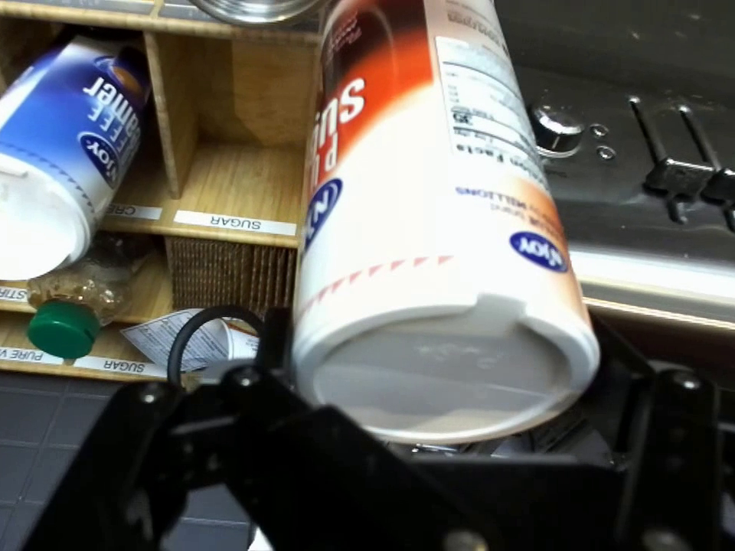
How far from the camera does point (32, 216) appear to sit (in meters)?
0.265

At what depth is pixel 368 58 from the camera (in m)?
0.179

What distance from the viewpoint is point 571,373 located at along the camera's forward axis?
0.135 metres

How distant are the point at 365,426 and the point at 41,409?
0.431 m

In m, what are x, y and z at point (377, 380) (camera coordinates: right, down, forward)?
(0.002, 0.026, 0.137)

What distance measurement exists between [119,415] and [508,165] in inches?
4.24

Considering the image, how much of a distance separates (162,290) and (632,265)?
1.054 feet

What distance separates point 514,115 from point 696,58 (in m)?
0.316

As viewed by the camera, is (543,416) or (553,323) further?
(543,416)

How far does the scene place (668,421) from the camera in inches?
4.10

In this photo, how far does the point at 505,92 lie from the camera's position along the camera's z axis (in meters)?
0.172

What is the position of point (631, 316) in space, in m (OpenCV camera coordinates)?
(0.136, 0.021, 0.302)

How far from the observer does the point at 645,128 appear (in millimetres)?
359

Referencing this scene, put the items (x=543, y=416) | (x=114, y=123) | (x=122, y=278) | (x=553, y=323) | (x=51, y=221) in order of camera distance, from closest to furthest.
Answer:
(x=553, y=323) → (x=543, y=416) → (x=51, y=221) → (x=114, y=123) → (x=122, y=278)

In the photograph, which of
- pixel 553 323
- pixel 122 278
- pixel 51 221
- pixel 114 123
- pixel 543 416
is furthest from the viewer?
pixel 122 278

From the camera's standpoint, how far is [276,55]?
39.3 centimetres

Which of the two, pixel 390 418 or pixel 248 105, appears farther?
pixel 248 105

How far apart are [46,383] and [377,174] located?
46.1 cm

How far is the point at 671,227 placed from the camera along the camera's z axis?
31.4 centimetres

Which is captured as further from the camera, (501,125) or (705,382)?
(501,125)

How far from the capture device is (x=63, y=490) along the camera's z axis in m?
0.082

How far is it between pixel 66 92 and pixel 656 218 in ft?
1.066

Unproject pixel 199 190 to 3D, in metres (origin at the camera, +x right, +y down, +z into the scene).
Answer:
(-0.123, -0.062, 0.404)
